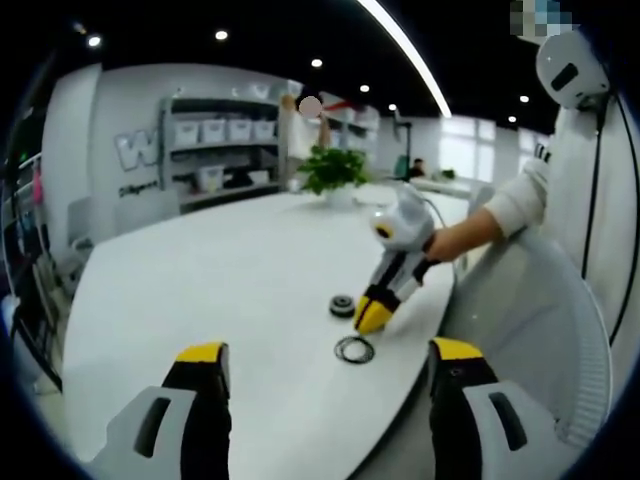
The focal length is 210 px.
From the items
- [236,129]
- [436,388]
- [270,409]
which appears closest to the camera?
[436,388]

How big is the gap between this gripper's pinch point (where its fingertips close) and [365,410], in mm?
139

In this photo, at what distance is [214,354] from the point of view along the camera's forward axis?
83 millimetres

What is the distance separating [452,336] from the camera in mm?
296

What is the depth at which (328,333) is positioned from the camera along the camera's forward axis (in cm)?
29.2

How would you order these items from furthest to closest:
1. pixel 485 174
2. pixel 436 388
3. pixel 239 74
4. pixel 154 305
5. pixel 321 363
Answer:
pixel 485 174
pixel 239 74
pixel 154 305
pixel 321 363
pixel 436 388

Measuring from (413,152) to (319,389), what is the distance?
5.418 metres

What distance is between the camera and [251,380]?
208 mm

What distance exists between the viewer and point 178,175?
2.100 meters

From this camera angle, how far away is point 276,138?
2.371 m

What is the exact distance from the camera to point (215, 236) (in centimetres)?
66.0

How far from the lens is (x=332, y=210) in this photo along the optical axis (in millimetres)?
987

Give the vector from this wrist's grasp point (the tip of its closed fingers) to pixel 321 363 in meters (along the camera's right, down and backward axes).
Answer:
(-0.007, 0.091, -0.125)

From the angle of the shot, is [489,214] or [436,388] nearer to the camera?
[436,388]

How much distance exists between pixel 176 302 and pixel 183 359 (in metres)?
0.339

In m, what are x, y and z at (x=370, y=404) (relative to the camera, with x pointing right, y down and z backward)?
(0.050, 0.175, -0.183)

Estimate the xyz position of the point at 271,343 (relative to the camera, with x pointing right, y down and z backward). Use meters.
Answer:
(-0.074, 0.136, -0.268)

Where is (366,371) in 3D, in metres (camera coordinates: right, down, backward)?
(0.052, 0.156, -0.228)

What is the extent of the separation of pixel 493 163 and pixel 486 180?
1.496 ft

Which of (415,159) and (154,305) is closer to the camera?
(154,305)

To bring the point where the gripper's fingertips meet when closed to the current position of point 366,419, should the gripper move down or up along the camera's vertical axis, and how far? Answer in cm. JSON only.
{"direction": "down", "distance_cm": 12.3}

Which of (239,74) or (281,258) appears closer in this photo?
(281,258)

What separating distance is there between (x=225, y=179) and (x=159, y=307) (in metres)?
2.415

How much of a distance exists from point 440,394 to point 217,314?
0.342 metres

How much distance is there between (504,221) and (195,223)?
3.399 ft

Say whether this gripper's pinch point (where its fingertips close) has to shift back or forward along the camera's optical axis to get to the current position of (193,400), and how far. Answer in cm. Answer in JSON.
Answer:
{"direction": "back", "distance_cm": 6.7}

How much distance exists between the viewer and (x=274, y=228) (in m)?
0.733
